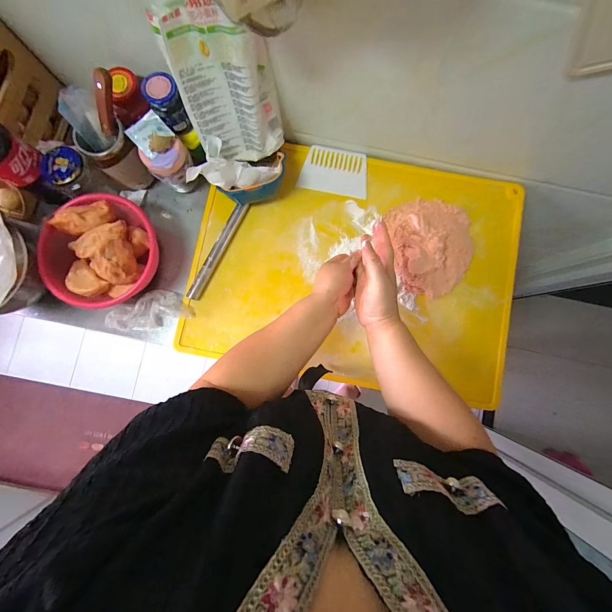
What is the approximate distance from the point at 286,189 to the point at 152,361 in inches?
46.82

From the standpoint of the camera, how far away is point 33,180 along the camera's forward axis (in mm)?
531

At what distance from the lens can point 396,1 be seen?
402 mm

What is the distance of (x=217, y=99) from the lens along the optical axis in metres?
0.506

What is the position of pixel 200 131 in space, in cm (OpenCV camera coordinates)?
(-19.3, -31.8, 52.7)

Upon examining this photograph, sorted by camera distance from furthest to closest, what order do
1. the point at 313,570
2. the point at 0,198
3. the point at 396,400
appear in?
the point at 0,198 > the point at 396,400 > the point at 313,570

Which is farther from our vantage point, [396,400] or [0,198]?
[0,198]

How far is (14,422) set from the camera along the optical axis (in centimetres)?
139.2

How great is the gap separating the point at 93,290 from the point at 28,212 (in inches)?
10.81

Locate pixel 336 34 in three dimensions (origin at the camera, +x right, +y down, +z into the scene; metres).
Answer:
(0.048, -0.427, 0.455)

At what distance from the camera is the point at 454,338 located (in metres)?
0.617

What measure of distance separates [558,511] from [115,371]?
195.3cm

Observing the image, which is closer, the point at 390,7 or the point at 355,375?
the point at 390,7

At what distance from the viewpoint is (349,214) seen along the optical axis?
2.086 feet

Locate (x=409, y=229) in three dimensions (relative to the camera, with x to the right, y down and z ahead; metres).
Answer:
(0.215, -0.160, 0.599)

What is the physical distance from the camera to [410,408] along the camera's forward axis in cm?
37.8

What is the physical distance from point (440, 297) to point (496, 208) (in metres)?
0.242

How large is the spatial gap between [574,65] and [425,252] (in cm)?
31.6

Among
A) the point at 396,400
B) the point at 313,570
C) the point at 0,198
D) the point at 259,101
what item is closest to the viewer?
the point at 313,570

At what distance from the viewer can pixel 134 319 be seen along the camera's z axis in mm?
600

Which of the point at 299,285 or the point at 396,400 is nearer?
the point at 396,400

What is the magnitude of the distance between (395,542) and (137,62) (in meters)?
0.780

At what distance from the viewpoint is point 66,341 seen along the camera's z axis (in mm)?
1416
